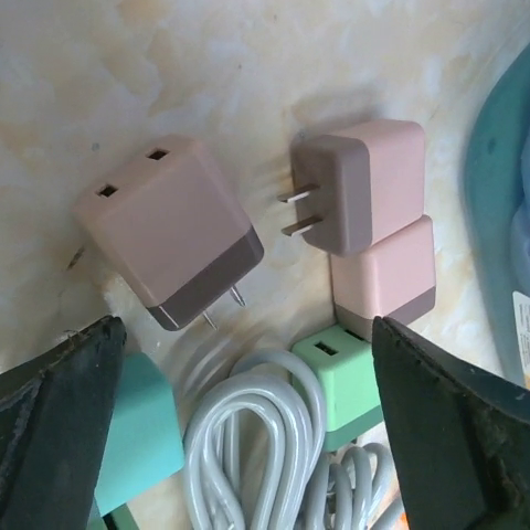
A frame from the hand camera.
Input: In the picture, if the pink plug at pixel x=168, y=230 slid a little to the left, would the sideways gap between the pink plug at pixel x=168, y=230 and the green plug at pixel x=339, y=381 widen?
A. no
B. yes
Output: B
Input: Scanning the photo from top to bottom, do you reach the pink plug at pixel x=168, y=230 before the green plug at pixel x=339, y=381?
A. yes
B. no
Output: A
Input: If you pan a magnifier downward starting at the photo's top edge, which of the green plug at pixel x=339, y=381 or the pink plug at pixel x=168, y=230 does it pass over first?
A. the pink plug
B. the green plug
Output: A
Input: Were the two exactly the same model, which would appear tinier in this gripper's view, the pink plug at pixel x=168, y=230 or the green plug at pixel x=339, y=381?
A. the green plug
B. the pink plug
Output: A
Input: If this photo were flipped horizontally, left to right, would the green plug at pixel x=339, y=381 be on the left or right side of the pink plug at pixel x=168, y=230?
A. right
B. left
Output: B
